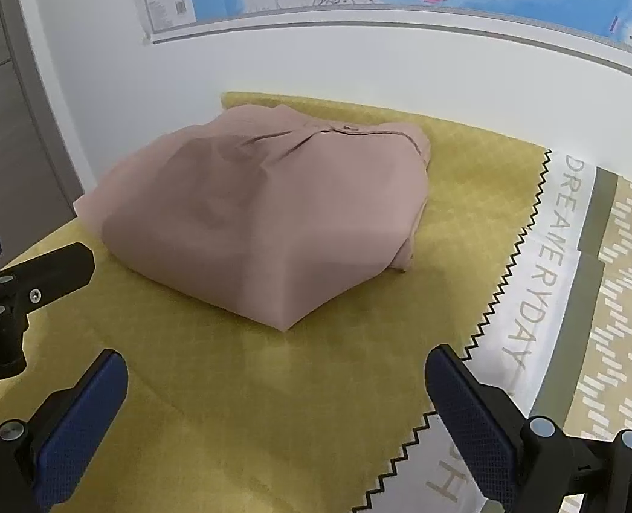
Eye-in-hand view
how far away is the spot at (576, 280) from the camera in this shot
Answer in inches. 9.0 in.
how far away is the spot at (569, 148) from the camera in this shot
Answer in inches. 9.7 in.
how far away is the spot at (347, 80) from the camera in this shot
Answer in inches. 13.6 in.
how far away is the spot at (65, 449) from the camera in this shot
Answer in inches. 2.6 in.
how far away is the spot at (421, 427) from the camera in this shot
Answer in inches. 6.6 in.
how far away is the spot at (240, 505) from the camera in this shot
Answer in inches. 5.6 in.
